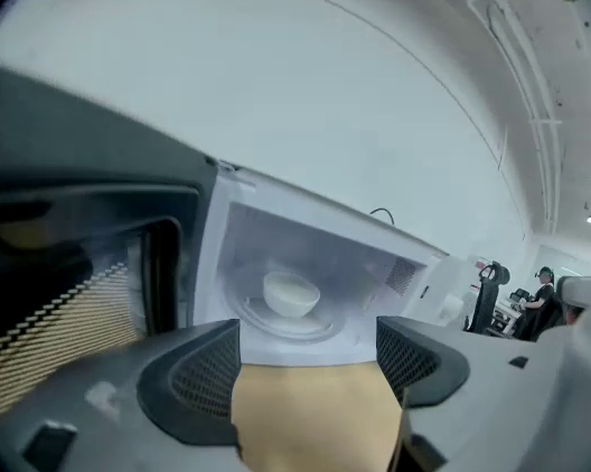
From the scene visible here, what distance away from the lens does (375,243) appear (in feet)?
0.58

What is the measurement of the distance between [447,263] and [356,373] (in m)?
0.23

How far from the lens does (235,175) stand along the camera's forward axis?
5.02 inches

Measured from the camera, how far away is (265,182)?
13.6 centimetres

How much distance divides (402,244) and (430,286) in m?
0.12

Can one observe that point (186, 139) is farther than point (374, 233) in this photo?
Yes

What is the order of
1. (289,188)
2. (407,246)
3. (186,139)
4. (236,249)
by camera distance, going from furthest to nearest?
(186,139) → (236,249) → (407,246) → (289,188)

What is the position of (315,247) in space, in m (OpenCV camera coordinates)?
(0.052, 0.032, 0.450)

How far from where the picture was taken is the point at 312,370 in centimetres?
20.8

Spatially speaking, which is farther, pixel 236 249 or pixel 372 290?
pixel 236 249

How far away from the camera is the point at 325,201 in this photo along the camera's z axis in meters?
0.15

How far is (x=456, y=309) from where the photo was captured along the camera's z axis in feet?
0.64

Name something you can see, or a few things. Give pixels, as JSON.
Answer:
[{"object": "white bowl", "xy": [290, 291]}, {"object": "round turntable", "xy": [322, 324]}]

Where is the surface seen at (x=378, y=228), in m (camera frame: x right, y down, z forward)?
(0.089, -0.008, 0.168)

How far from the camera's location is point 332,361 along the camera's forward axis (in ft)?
0.73

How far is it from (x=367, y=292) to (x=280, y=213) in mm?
265

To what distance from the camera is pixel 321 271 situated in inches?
17.66

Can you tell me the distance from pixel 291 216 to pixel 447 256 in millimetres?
251
